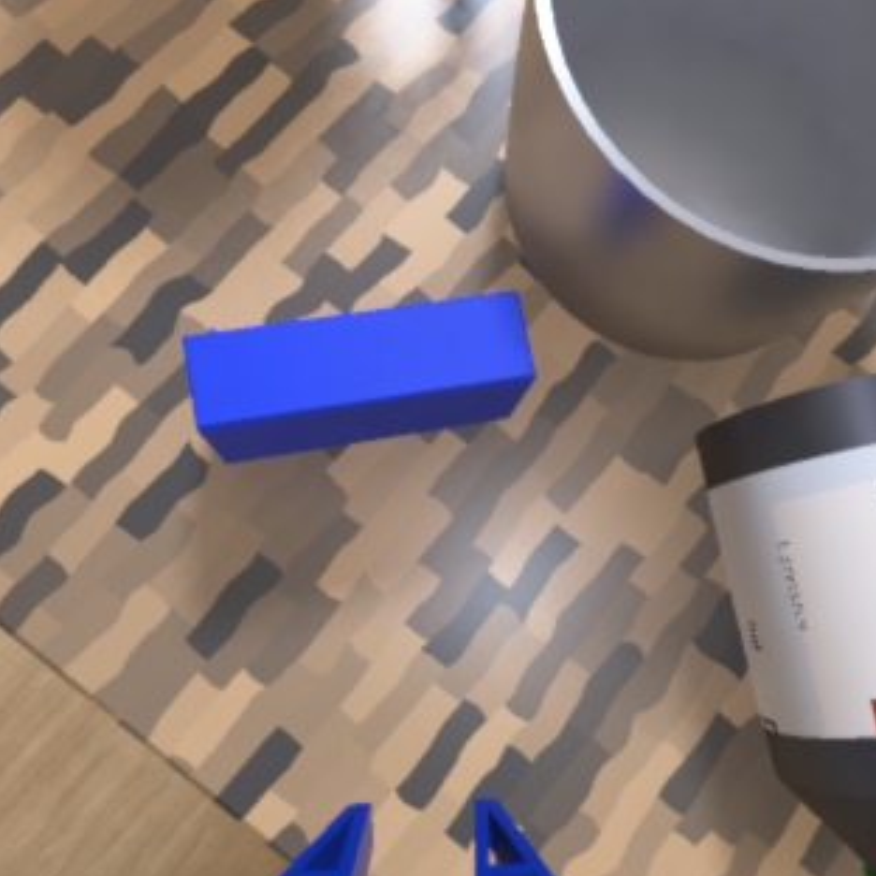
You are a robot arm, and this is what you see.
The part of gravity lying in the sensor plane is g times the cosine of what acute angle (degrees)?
75°
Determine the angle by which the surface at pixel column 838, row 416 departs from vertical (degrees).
64°
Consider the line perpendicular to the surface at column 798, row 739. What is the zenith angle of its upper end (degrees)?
78°
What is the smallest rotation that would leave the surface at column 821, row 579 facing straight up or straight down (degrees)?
48°
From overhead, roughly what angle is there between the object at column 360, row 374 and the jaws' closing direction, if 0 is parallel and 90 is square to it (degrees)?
9°
